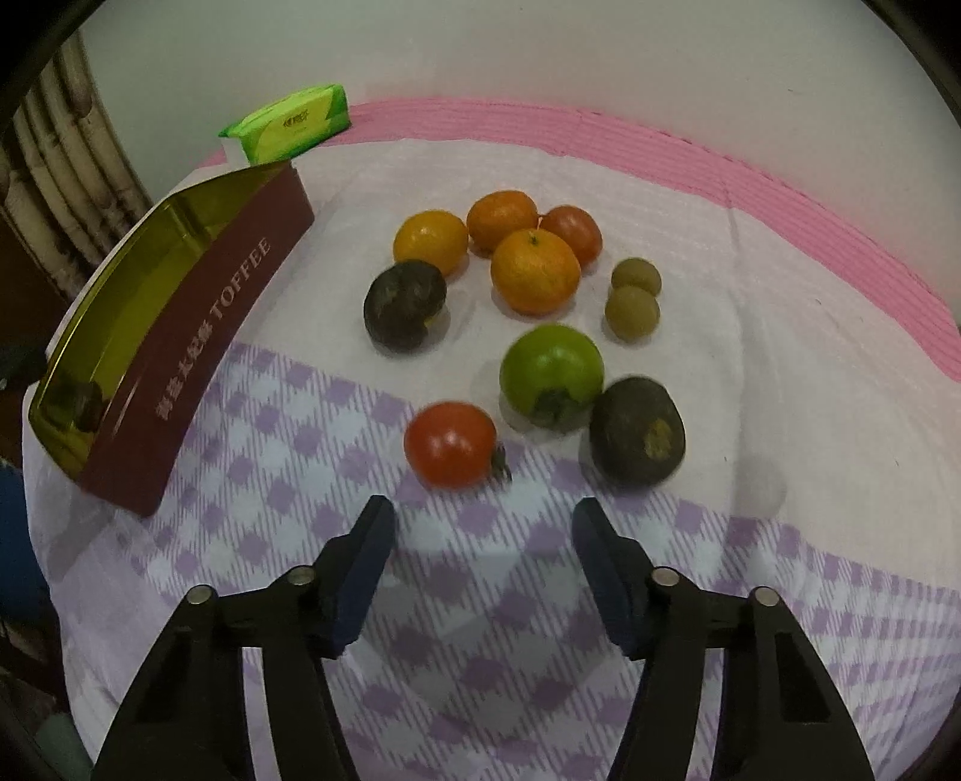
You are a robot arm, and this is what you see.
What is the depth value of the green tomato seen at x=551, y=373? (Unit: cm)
Approx. 12.0 cm.

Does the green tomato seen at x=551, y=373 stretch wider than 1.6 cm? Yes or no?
Yes.

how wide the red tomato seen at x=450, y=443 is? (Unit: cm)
Approx. 3.0 cm.

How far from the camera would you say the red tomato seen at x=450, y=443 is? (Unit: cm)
Approx. 11.6 cm.

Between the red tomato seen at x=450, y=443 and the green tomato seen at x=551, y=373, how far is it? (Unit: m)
Approx. 0.040 m.

